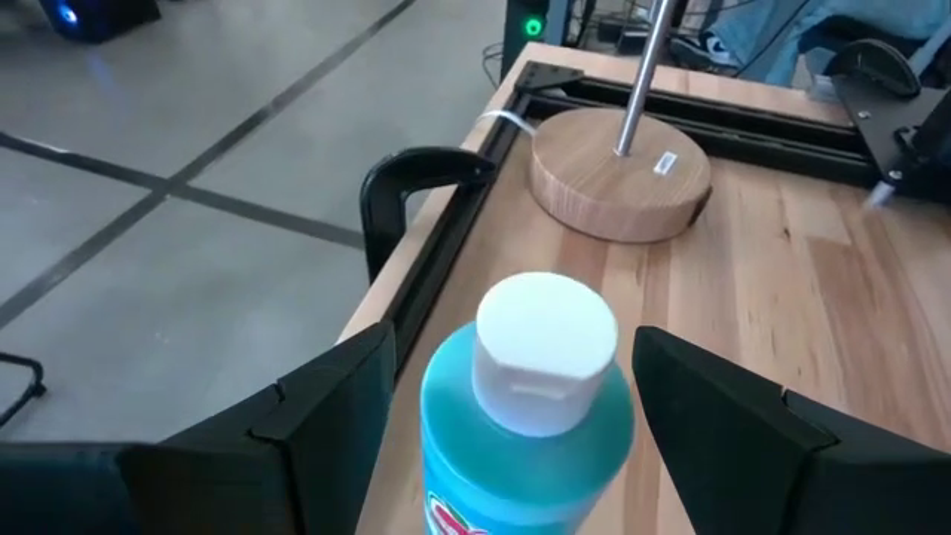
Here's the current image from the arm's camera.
**Lining up with the white cap — what's the left/right and up/down move for the gripper?**
0.3 centimetres to the right; 1.4 centimetres up

**What is the fingertip distance to the teal squeeze bottle?**
1.8 centimetres

**Estimate the camera's range to the white cap.**
9.2 centimetres

